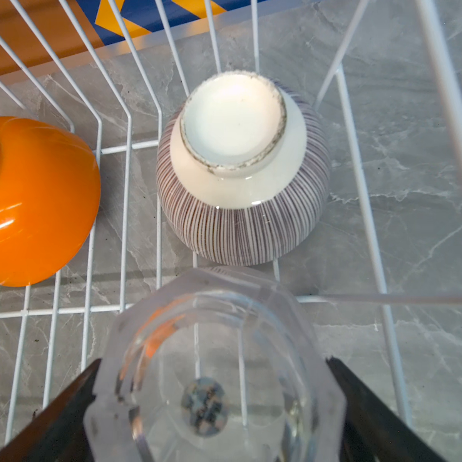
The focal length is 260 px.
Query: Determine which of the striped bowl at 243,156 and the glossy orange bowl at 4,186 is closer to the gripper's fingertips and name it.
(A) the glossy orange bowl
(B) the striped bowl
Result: (B)
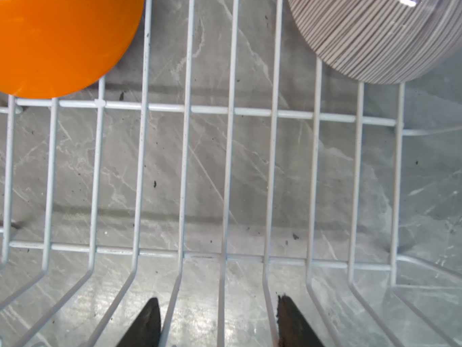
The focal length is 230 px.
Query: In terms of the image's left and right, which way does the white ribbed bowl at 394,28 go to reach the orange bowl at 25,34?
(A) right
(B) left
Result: (B)
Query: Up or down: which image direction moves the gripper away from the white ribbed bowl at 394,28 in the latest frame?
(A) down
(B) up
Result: (A)
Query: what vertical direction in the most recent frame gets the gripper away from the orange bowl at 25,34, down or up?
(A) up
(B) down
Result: (B)
